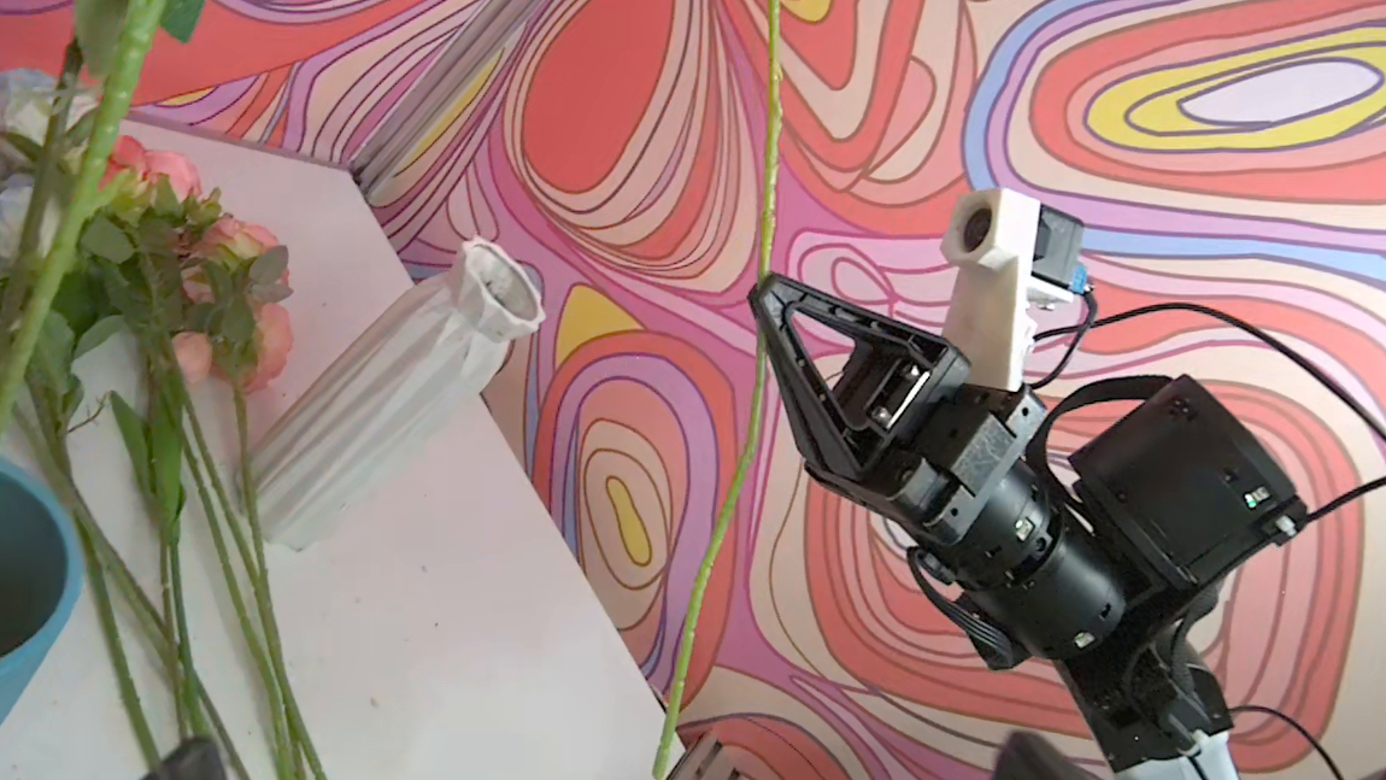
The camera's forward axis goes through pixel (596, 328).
Q: How is the white vase positioned relative to the camera? Give its x, y, z in inches, where the axes are x right, y down, z forward.
A: -4.2, 0.7, 19.4
